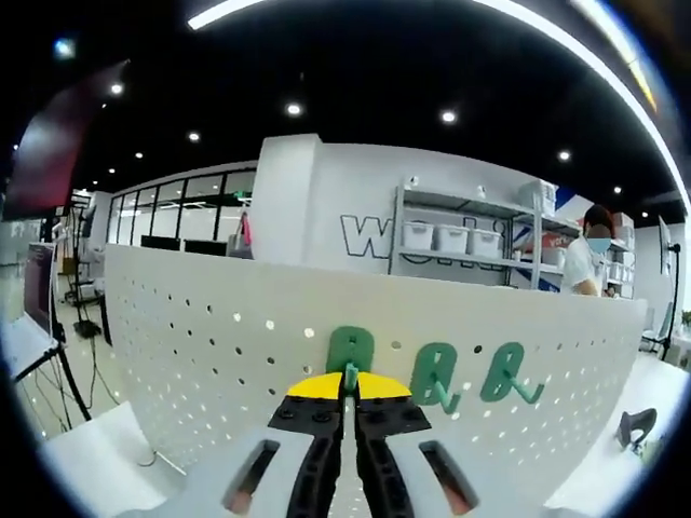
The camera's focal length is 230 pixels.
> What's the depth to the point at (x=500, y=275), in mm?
2334 millimetres
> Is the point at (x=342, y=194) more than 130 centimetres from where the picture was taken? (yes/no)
Yes
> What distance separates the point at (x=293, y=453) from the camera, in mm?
45 millimetres
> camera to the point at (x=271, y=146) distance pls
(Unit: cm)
243.6 centimetres
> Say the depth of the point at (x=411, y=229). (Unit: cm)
194.6 centimetres
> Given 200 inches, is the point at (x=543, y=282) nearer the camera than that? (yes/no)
Yes
